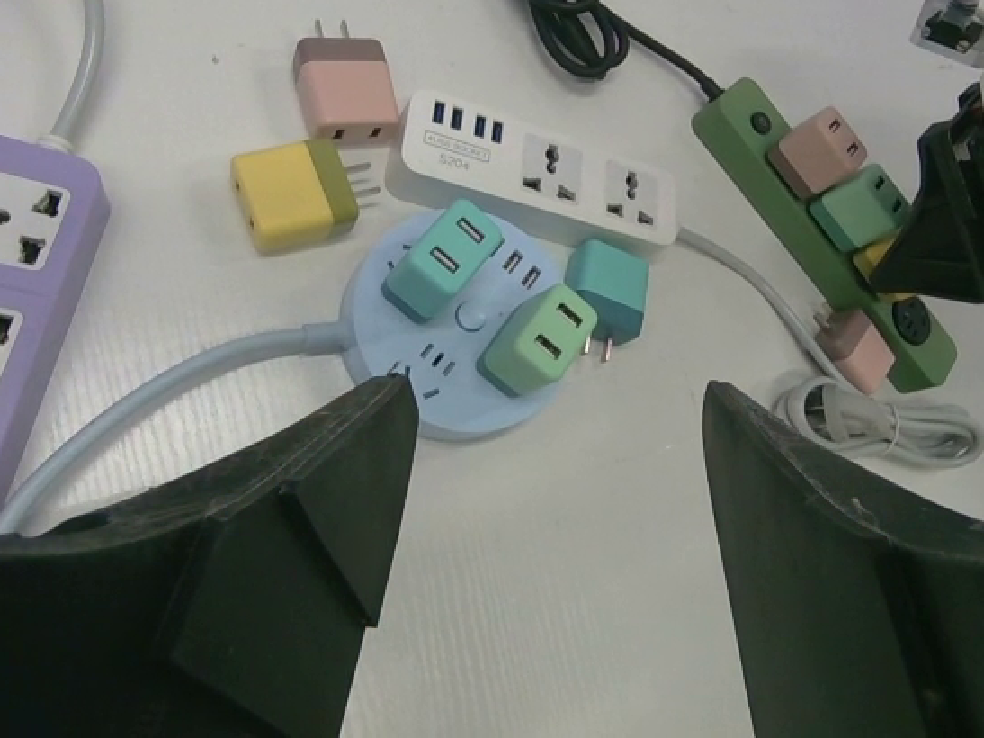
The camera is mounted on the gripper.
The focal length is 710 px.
Input: Were the yellow plug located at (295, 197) moved across to the gripper's other side, would it appear right of the gripper in the image?
[A] yes
[B] no
Output: [A]
Input: If a flash went off at the camera, which object would its light reach first, the green power strip or the yellow plug?
[A] the green power strip
[B] the yellow plug
Output: [B]
Input: If this image were rotated 180 degrees, which side of the gripper would the green power strip be on, right or left?
[A] right
[B] left
Output: [B]
Input: Consider two claims. First: the green power strip is farther from the lens than the yellow plug. Second: the yellow plug is farther from the lens than the green power strip. Which one is wrong, the first claim or the second claim?
[A] the first claim
[B] the second claim
Output: [B]
Input: Would a robot be mistaken if it reported that the green power strip appears right of the socket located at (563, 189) in the camera image?
[A] yes
[B] no
Output: [B]
Input: As the camera sees it, are both 'the gripper isn't right of the yellow plug' and 'the yellow plug isn't left of the gripper' true?
[A] no
[B] yes
Output: [A]
